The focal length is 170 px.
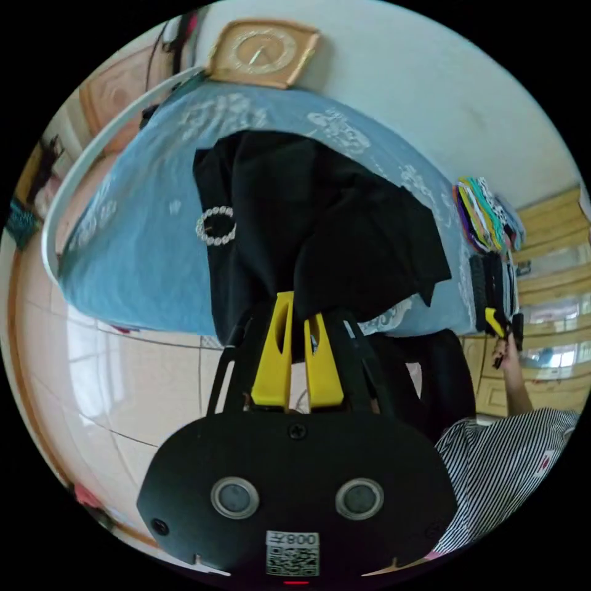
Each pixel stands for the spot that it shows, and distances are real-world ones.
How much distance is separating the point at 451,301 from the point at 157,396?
1.776 meters

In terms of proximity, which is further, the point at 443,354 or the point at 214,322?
the point at 443,354

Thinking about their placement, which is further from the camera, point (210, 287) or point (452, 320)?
point (452, 320)

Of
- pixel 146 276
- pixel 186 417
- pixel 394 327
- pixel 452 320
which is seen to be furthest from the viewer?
pixel 186 417

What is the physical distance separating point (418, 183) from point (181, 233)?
1.139 meters

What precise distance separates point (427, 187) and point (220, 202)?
114.2 centimetres

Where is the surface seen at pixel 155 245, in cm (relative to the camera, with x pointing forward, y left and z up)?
(28.3, 30.3, 11.6)

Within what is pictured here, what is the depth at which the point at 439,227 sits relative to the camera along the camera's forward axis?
0.700m

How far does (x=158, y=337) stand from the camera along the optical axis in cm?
86.3

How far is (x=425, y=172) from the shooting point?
2.560 ft

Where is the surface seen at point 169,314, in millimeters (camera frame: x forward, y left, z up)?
(295, 261, -29)

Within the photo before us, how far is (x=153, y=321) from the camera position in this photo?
28.9cm

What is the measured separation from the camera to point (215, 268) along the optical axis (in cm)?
31.7

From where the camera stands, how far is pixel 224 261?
0.321m

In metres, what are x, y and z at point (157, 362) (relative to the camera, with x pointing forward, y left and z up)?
(0.839, 0.887, -0.389)

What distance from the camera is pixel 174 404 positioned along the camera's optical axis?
839mm

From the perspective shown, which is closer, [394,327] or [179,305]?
[179,305]

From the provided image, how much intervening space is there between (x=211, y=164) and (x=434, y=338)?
999mm

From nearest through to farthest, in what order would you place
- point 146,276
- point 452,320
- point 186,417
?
point 146,276 < point 452,320 < point 186,417

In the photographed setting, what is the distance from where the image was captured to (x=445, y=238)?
0.707 m

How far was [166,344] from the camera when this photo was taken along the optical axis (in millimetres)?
877

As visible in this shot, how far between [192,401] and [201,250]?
107.0cm

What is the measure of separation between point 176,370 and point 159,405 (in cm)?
30.4
